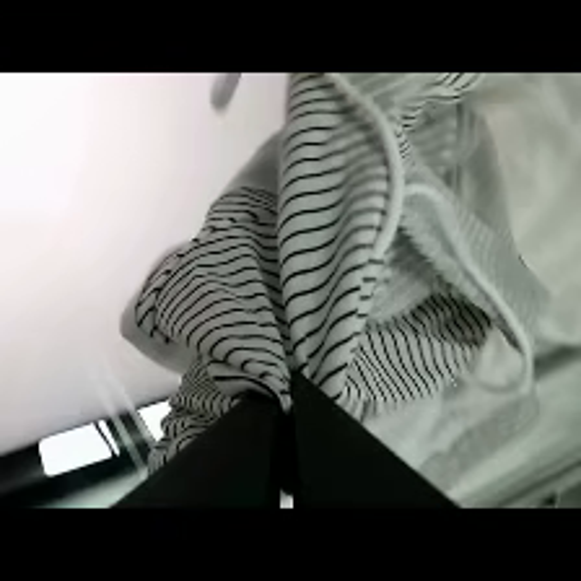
What distance separates point 167,136 from the camera? 293 millimeters
What distance separates point 97,188 from the camera? 282 millimeters
What distance separates point 118,263 from the camera? 288 millimeters
What distance separates point 47,118 from the camera? 273 millimeters
